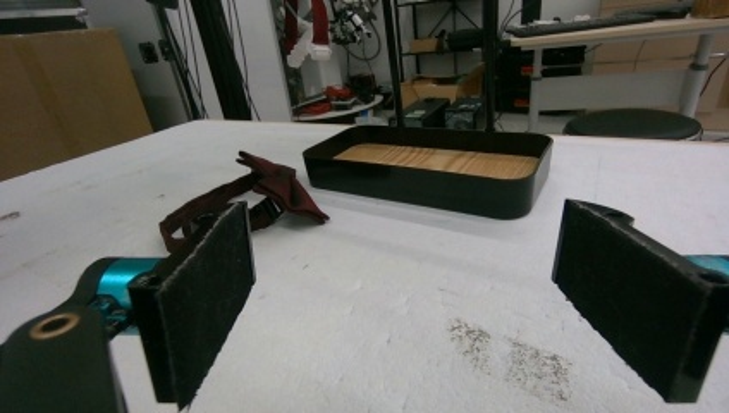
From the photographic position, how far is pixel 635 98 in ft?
5.073

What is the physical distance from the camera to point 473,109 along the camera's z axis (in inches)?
65.88

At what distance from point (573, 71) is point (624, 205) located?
2264 mm

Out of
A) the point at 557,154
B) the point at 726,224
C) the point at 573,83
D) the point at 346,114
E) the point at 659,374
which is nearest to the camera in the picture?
the point at 659,374

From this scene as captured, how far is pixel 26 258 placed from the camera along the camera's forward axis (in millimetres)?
288

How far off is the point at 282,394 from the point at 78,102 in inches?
73.33

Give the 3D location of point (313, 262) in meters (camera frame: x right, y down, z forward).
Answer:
(-0.031, 0.035, 0.235)

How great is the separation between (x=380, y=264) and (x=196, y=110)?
1.268 m

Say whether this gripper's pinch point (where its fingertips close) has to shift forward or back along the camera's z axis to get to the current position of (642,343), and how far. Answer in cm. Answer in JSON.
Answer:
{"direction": "back", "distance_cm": 4.2}

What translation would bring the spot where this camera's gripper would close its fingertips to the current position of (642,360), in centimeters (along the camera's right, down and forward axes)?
(4.5, 2.1, -4.1)

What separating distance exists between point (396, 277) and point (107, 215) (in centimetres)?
29.0

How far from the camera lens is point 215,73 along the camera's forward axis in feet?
4.420

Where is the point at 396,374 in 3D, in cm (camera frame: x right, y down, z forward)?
(1.4, 7.0, 15.6)

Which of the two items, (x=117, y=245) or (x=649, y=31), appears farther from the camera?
(x=649, y=31)

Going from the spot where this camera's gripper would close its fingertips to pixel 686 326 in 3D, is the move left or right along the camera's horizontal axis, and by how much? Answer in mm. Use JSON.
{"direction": "right", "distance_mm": 44}

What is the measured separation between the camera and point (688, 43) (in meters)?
1.680

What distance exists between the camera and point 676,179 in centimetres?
26.8

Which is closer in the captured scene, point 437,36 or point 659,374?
point 659,374

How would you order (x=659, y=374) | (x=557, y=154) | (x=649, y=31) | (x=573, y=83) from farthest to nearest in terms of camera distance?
(x=573, y=83), (x=649, y=31), (x=557, y=154), (x=659, y=374)

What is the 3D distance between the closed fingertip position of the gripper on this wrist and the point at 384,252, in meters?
0.125

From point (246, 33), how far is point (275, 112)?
50.2cm

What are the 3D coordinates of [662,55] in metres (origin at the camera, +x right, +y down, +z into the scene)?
(1.411, -0.712, 1.745)

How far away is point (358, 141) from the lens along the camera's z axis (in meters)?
0.399

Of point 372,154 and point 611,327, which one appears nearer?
point 611,327

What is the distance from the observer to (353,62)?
10.452 feet

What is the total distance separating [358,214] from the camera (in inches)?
11.22

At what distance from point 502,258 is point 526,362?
0.235 feet
